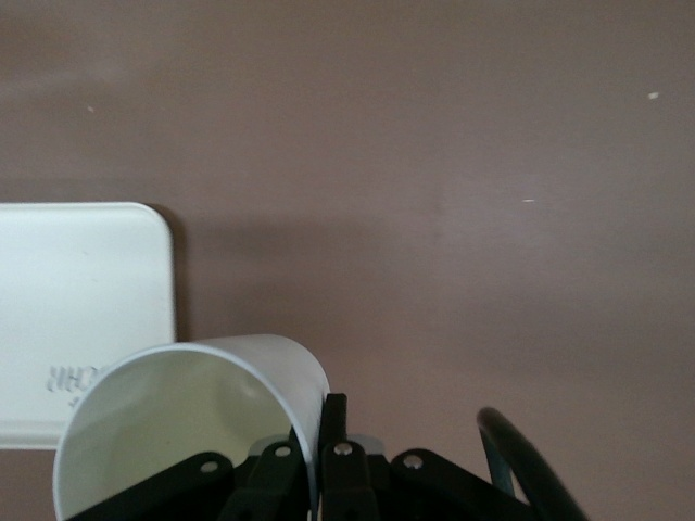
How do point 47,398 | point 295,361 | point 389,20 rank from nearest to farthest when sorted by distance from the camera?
point 295,361
point 389,20
point 47,398

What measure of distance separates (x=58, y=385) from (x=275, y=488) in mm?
385

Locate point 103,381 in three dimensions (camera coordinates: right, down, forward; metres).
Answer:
(-0.078, 0.038, 0.132)

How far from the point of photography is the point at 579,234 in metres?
0.349

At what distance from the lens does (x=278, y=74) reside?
352mm

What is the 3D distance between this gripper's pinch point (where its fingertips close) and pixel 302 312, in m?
0.206

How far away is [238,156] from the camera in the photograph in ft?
1.179

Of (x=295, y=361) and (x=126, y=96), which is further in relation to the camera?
(x=126, y=96)

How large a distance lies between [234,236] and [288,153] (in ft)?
0.279

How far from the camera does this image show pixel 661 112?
0.338 m

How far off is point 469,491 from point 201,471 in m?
0.066

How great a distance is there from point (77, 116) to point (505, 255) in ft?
1.276

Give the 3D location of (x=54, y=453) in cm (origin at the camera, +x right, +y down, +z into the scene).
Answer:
(-27.6, 17.8, 38.9)

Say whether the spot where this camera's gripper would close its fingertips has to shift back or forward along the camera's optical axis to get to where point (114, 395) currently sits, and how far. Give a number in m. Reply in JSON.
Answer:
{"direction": "back", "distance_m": 0.024}

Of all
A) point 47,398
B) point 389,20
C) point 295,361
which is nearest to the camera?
point 295,361

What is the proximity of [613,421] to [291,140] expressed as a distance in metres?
0.366

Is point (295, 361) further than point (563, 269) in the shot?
No

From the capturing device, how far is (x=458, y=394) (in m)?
0.364

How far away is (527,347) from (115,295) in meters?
0.363

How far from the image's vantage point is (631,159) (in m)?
0.342

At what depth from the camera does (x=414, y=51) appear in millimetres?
345

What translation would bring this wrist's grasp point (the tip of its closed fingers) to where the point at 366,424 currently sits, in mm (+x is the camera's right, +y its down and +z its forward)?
(25, 84, 207)

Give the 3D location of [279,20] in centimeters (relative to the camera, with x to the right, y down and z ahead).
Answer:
(-5.9, -20.3, 34.9)

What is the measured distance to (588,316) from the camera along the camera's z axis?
353 mm

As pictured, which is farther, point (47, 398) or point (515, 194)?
point (47, 398)

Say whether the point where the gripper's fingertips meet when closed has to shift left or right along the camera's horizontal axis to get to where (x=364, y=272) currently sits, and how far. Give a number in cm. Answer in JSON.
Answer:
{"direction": "right", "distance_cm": 2.3}

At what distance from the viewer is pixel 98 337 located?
1.231 ft
